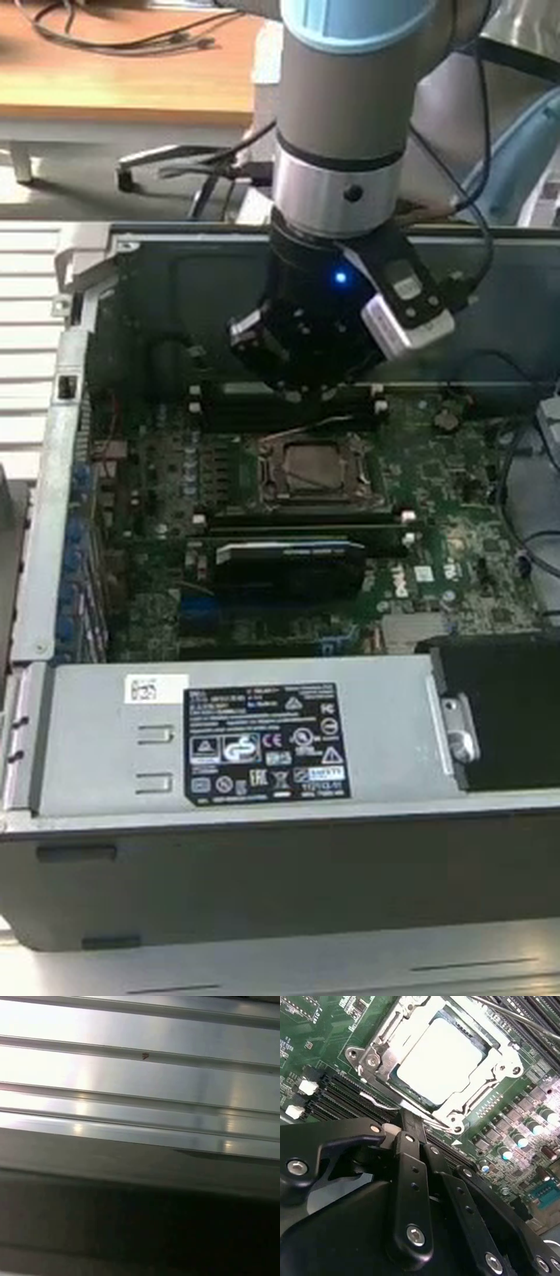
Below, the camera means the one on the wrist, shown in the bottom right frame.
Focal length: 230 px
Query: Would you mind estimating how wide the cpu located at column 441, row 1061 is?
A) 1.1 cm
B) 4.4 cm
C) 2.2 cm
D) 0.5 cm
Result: B) 4.4 cm
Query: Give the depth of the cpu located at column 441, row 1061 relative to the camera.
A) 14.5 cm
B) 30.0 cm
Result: A) 14.5 cm
